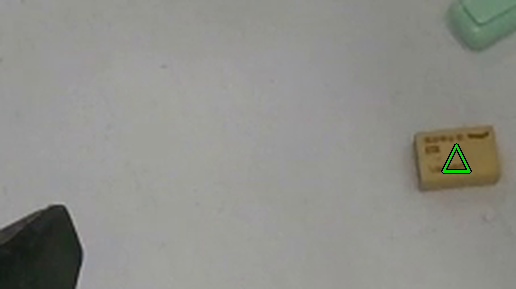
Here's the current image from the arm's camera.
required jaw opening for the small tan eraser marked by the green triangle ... 3.4 cm
